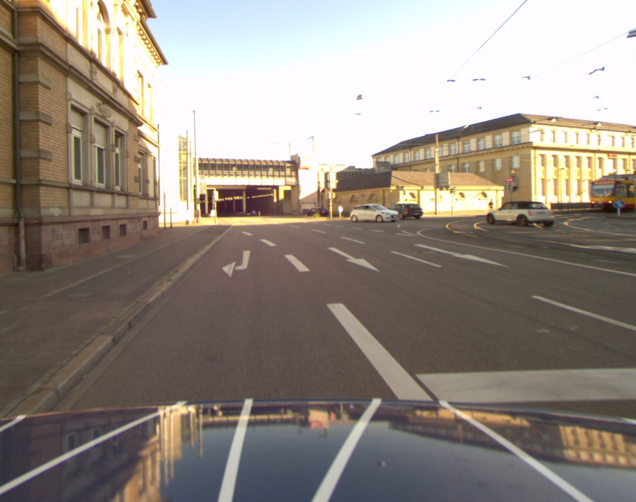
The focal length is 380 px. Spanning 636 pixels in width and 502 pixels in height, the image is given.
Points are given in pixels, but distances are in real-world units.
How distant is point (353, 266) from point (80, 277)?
6741 mm

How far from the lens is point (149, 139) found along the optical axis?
17.3 metres

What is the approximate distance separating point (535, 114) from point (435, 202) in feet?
99.9

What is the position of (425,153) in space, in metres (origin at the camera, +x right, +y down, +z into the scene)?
(20.64, -19.80, 79.20)

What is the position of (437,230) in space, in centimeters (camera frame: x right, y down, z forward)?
(599, -118, 2131)

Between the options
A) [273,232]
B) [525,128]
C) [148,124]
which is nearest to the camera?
[148,124]

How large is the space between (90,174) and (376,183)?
45.1 meters

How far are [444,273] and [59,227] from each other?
30.1 ft

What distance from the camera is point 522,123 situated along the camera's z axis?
6250 centimetres

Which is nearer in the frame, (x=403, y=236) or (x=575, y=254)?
(x=575, y=254)

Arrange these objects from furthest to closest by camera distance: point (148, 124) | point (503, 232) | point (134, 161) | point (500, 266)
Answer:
point (503, 232)
point (148, 124)
point (134, 161)
point (500, 266)

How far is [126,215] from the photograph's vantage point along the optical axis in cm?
1308

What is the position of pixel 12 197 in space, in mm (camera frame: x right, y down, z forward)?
(-6682, -1124, 7151)

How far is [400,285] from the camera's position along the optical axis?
26.4 ft

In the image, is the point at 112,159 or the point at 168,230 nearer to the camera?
the point at 112,159

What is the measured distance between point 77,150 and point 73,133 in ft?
1.64

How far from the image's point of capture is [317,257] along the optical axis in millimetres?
12150

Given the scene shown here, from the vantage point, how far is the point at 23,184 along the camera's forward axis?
7312mm

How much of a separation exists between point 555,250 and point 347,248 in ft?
20.0

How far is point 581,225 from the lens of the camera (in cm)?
2601

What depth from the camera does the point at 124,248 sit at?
12.7 meters

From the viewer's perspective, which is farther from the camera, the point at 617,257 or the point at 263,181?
the point at 263,181

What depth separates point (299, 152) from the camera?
229ft
